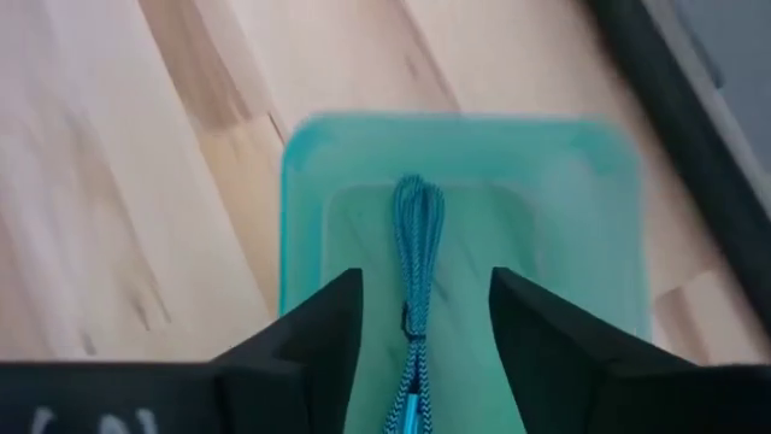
### right shift needed to reach the teal tray near <578, 181>?
Yes.

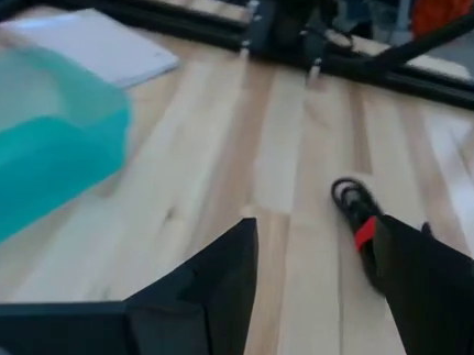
### right shift needed to reach the teal tray near <4, 145>?
No.

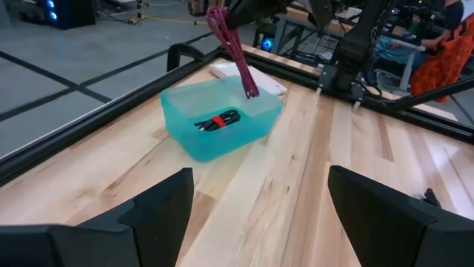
### right shift needed to reach the black frame rail near <89, 122>?
No.

